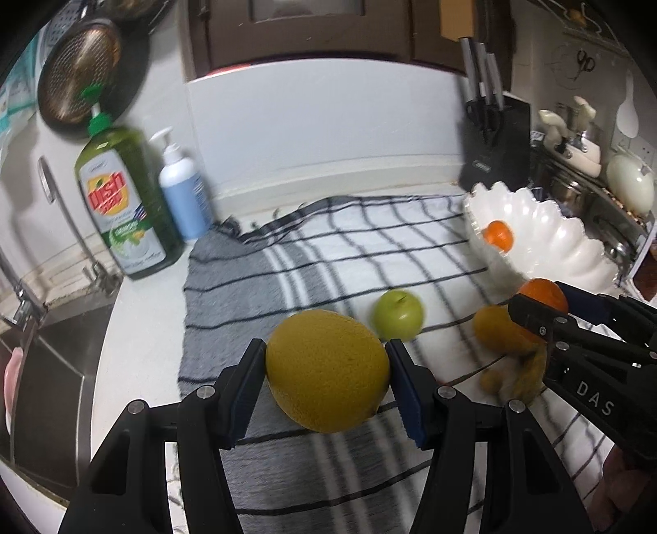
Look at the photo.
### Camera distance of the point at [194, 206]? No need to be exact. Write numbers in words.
thirty-two centimetres

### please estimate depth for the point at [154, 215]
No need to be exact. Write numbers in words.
twenty-eight centimetres

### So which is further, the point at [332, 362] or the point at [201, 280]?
the point at [201, 280]

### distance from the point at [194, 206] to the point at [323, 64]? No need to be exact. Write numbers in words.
twenty-nine centimetres

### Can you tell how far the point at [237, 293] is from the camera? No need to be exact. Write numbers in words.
twenty-eight centimetres

